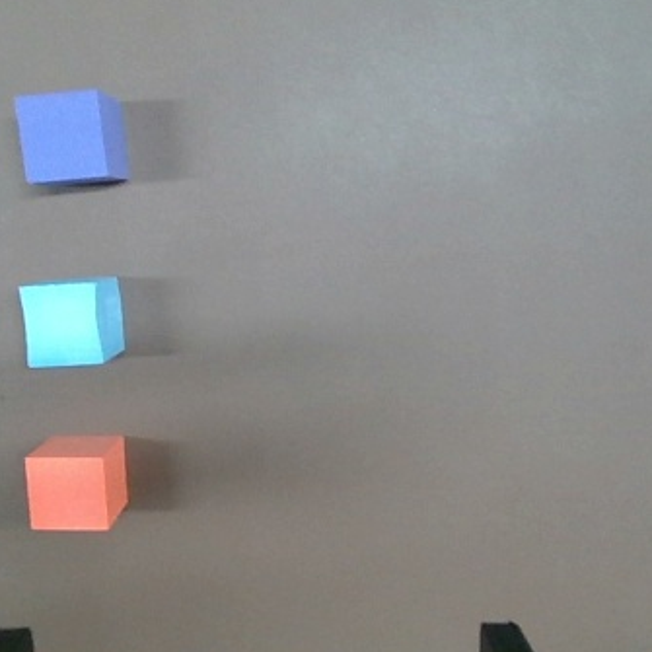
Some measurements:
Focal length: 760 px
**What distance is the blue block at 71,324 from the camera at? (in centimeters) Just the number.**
55.1

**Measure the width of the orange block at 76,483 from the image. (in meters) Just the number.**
0.082

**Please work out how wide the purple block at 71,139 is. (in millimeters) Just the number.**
77

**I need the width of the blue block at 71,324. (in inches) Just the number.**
3.0

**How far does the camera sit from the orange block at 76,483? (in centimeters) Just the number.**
58.3

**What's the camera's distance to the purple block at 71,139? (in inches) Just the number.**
20.8

